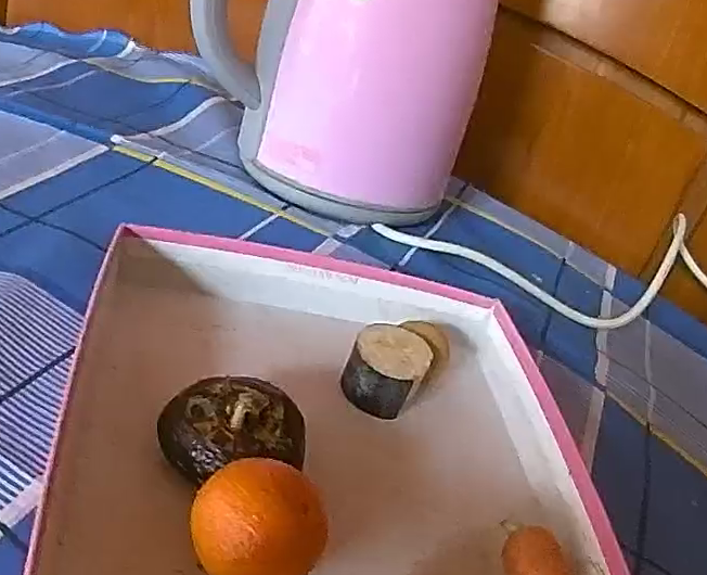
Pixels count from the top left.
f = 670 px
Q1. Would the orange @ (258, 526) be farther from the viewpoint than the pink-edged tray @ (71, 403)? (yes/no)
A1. No

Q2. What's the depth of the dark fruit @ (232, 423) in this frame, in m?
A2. 0.201 m

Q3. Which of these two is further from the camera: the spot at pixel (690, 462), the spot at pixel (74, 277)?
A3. The spot at pixel (690, 462)

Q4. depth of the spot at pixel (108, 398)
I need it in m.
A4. 0.223 m

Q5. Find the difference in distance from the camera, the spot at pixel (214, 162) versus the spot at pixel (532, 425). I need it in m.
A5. 0.171 m

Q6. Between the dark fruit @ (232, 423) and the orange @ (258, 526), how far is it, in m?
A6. 0.047 m

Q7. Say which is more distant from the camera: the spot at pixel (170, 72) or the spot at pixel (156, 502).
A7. The spot at pixel (170, 72)

